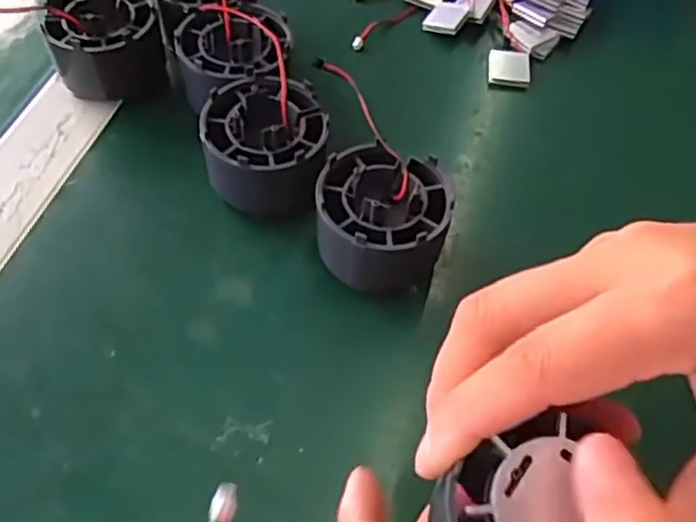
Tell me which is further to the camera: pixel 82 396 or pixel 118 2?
pixel 118 2

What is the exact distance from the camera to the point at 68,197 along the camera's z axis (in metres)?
0.297

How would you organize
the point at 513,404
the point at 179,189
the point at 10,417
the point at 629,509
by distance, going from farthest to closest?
the point at 179,189 > the point at 10,417 > the point at 513,404 > the point at 629,509

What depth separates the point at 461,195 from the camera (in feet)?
1.026

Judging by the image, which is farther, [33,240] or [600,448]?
[33,240]

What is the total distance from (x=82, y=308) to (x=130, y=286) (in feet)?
0.067

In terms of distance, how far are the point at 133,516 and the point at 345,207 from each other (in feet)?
0.431

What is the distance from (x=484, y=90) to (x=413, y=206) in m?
0.123

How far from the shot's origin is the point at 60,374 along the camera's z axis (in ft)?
0.832

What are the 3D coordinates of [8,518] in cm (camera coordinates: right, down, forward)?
(-11.2, 8.5, 22.4)

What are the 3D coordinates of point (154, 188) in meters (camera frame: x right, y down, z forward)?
(-0.086, -0.033, 0.304)

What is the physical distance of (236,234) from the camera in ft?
0.953

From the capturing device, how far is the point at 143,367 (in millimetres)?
257

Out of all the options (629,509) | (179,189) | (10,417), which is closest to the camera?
(629,509)

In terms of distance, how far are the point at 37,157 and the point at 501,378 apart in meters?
0.240

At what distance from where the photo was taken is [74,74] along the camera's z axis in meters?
0.320

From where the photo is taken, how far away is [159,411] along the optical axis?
0.246 meters

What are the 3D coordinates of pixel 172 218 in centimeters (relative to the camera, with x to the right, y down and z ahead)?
(-7.6, -1.8, 29.5)

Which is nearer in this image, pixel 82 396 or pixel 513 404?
pixel 513 404

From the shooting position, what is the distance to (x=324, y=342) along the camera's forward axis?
265 millimetres

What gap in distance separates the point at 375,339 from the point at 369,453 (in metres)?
0.044

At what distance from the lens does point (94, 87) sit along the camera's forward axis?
320mm

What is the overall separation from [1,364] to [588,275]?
0.688 ft
